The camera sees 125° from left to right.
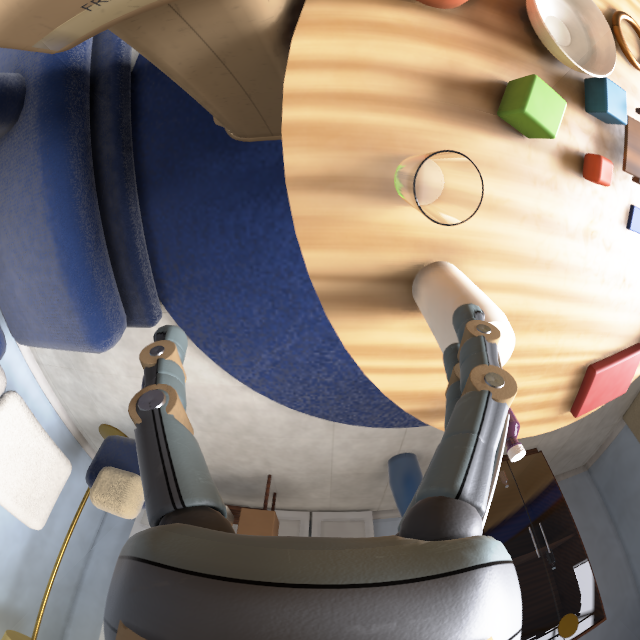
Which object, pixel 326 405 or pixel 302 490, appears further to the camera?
pixel 302 490

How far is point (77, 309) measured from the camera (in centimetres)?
80.6

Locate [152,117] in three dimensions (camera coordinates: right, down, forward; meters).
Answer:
(-0.651, -0.787, 0.814)

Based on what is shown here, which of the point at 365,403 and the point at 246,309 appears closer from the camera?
the point at 246,309

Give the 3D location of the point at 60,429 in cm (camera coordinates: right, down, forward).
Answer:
(-226.6, 95.6, 171.5)

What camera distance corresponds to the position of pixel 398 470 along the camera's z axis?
1.703 meters

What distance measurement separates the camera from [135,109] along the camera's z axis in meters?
0.786

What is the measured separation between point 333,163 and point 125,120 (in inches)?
40.68

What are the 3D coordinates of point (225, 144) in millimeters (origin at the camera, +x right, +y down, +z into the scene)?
(-344, -638, 895)

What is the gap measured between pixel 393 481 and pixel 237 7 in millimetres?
2110

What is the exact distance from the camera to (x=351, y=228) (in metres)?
0.319

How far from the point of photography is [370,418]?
158.6cm

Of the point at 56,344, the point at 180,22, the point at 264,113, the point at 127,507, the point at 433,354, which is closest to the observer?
the point at 180,22

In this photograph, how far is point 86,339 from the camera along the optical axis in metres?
0.868

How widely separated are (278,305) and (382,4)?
3.661 ft

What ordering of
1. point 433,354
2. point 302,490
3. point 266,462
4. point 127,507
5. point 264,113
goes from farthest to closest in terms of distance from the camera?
1. point 302,490
2. point 266,462
3. point 127,507
4. point 264,113
5. point 433,354

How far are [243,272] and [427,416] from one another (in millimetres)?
920

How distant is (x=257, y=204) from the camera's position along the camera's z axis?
3.330 feet

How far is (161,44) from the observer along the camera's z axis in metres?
0.199

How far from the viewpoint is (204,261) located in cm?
113.1

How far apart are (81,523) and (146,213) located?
2.907 m

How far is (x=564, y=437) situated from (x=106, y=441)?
372.2 centimetres
